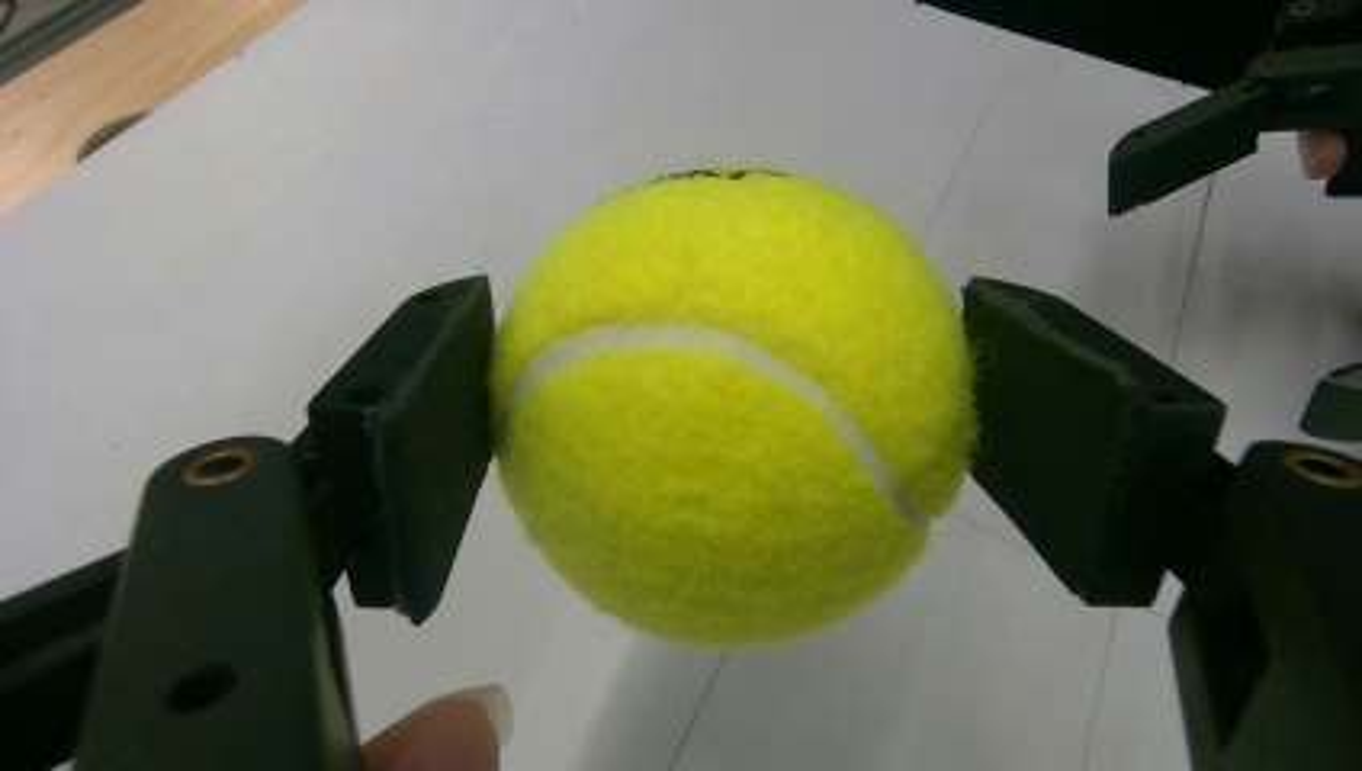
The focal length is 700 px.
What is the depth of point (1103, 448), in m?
0.07
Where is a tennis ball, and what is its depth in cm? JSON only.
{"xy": [734, 377], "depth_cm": 6.5}
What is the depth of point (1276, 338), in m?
0.25
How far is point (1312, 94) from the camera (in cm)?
18.3
